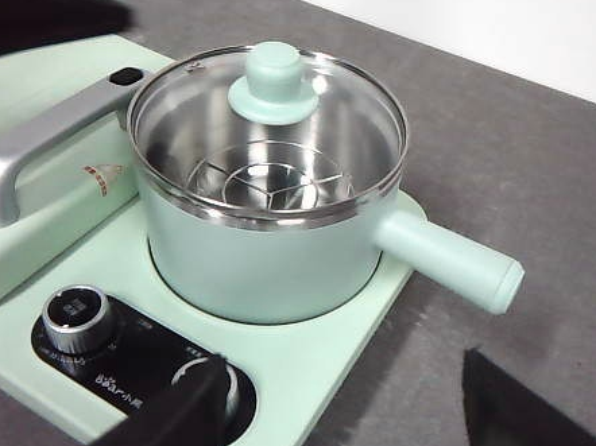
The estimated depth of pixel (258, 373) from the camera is 33.4 cm.
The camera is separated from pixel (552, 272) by 47.3 cm.
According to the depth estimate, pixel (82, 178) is 38.5 cm from the camera.
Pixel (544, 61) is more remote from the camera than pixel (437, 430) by 29.6 cm.
